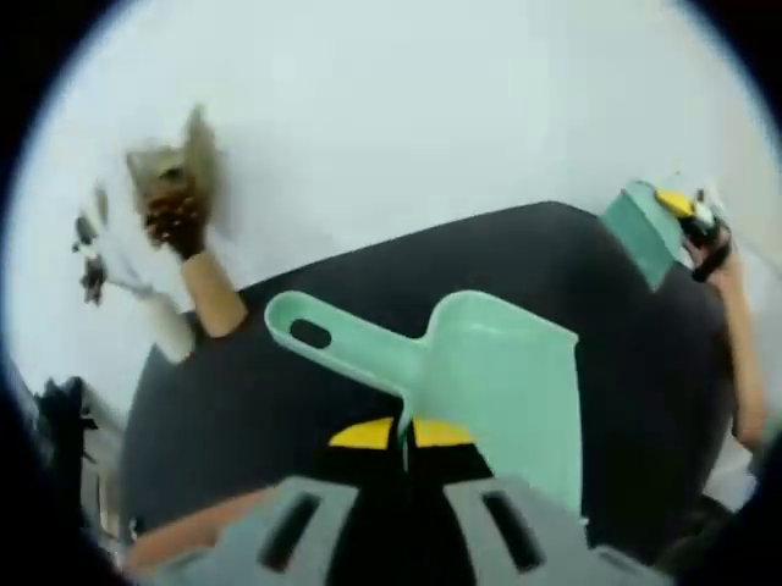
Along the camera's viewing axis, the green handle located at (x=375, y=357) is 11.7 centimetres out.
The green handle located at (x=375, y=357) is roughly 2.7 centimetres across.
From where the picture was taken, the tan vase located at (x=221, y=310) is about 33.1 centimetres away.
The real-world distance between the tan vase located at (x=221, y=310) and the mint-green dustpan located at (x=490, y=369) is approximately 38.6 centimetres.
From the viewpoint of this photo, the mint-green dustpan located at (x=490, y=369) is 14.7 centimetres away.
